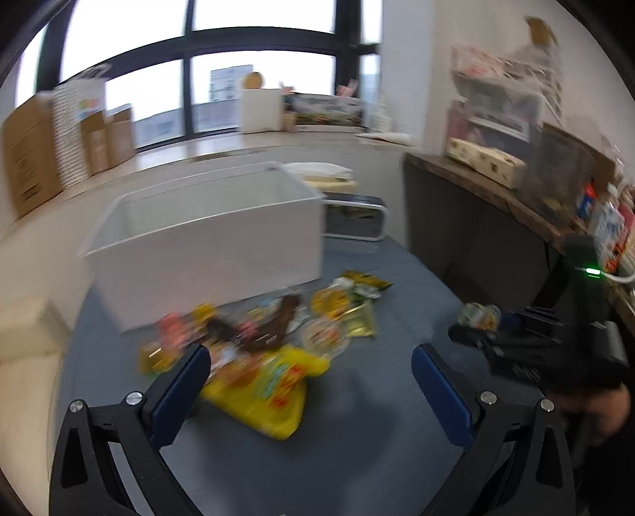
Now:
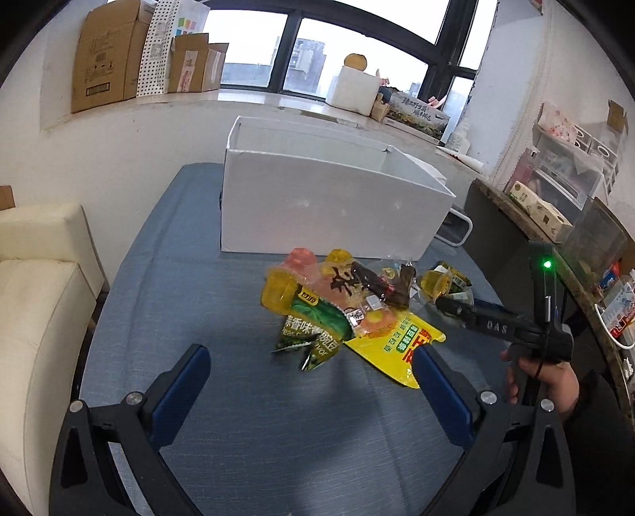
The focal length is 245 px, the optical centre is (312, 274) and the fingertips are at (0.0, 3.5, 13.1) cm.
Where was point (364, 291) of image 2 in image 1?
[217, 344]
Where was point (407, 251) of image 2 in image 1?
[294, 275]
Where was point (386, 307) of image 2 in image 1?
[245, 355]
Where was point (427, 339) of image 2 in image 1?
[298, 375]
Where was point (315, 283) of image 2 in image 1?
[175, 347]
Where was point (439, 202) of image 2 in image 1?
[308, 211]
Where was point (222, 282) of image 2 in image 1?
[121, 360]
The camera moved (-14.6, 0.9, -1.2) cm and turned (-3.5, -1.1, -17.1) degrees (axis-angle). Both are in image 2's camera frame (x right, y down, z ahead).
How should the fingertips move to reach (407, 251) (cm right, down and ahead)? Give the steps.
Same point in image 1: (294, 275)
Lens distortion: small
Corrected for the turn = (294, 275) rotated by (3.5, 1.1, 17.1) degrees = (301, 256)
Shift in x = 301 − 407 = -106 px
Pixels from centre = 301 − 312 = -11 px
Depth = (focal length × move right − pixels from centre × move ahead) ÷ shift = (245 × (-14.6) − (-11) × (-1.2)) ÷ (-106) = (-3577 − 13.2) ÷ (-106) = -3590.2 ÷ (-106) = 33.9 cm
Right of the camera ≈ 13.9 cm
Down from the camera ≈ -3.4 cm
Offset = (right, down, depth) − fingertips = (13.9, -3.4, 33.9) − (0.0, 3.5, 13.1) = (13.9, -6.9, 20.8) cm
Would closing now pinch that exact spot? no
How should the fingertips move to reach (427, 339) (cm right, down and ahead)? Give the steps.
Same point in image 1: (298, 375)
Lens distortion: too large to triangulate
Depth by eye ≈ 21.3 cm
Right of the camera ≈ 11.1 cm
Down from the camera ≈ 6.3 cm
Offset = (right, down, depth) − fingertips = (11.1, 6.3, 21.3) − (0.0, 3.5, 13.1) = (11.1, 2.8, 8.2) cm
Would closing now pinch that exact spot? no
